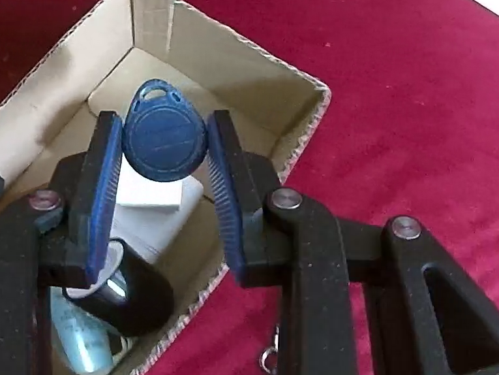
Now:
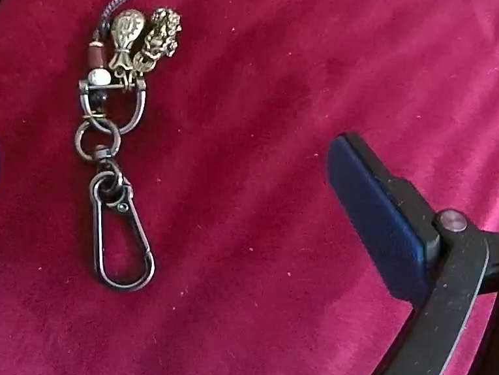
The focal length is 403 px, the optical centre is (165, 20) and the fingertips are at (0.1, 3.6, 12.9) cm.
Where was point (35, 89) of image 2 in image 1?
[237, 323]
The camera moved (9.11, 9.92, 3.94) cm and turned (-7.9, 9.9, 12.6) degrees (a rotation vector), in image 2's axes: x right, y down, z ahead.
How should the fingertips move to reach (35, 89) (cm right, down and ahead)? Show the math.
In image 1: (237, 323)
Lens distortion: too large to triangulate
Depth by eye ≈ 15.4 cm
Right of the camera ≈ -5.2 cm
Down from the camera ≈ 2.8 cm
From the fingertips = (right, down, depth) − fingertips = (-5.2, 2.8, 15.4) − (0.1, 3.6, 12.9) = (-5.3, -0.8, 2.5) cm
Is that point where the fingertips would close? no
